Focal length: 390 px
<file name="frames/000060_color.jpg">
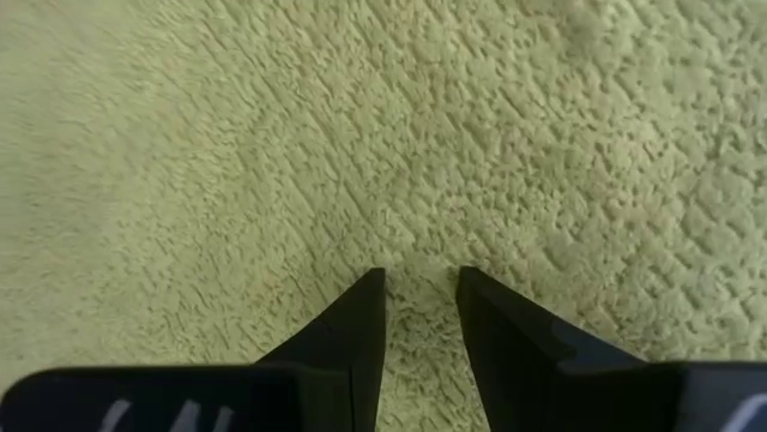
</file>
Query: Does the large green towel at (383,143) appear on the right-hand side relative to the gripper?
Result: no
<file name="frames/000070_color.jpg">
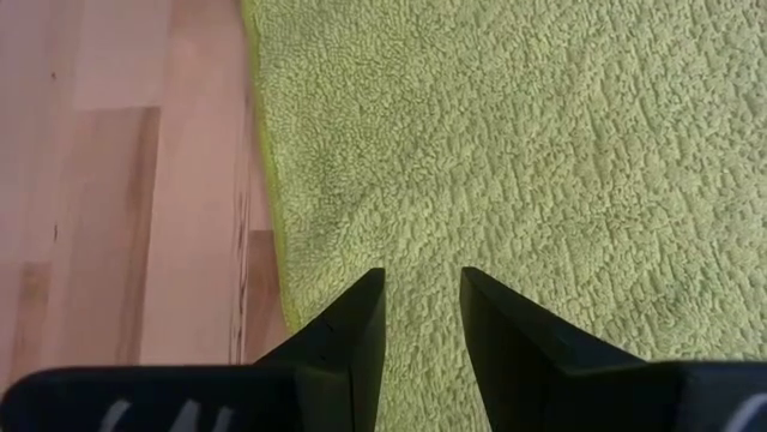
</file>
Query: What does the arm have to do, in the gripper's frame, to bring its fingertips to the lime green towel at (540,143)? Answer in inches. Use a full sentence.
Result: To touch the lime green towel at (540,143), the robot must shift its gripper 2.0in right, 1.2in up and 2.2in forward.
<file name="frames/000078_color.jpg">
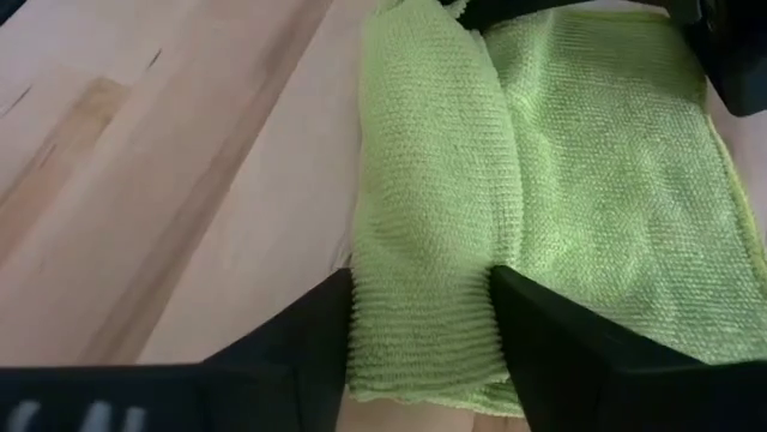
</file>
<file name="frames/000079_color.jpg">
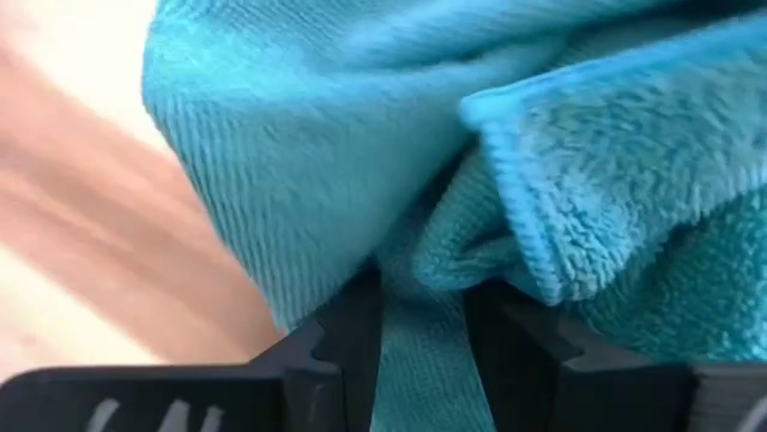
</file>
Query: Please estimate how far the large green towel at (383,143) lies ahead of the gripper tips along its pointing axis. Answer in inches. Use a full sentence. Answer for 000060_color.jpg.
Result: Counting only the direction the gripper points, the large green towel at (383,143) is ahead of the jaw tips by 0.4in.
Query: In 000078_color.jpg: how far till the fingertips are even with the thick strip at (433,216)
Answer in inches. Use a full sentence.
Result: The thick strip at (433,216) lies ahead of the gripper tips, along the gripper axis, by 0.3in.
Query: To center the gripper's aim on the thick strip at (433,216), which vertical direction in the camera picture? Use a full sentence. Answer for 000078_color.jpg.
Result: To point right at the thick strip at (433,216), the image-frame shift for the gripper is up.
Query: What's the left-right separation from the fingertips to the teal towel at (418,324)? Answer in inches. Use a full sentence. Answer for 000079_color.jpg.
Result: Compared with the fingertips, the teal towel at (418,324) sits off to the side by 0.1in left.
